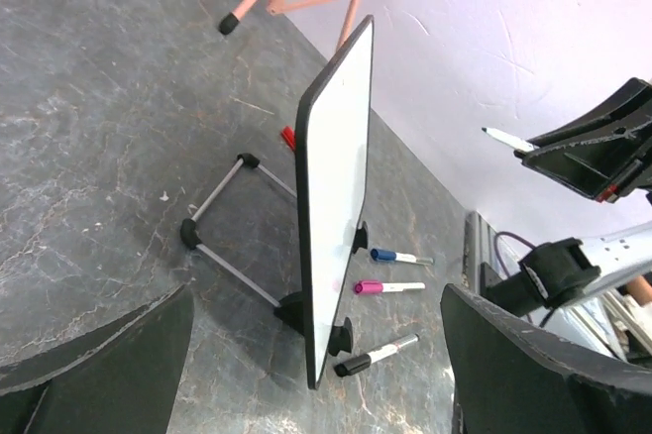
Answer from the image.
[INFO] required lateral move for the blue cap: Right
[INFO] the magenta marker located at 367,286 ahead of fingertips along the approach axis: 170 mm
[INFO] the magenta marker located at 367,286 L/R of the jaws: Right
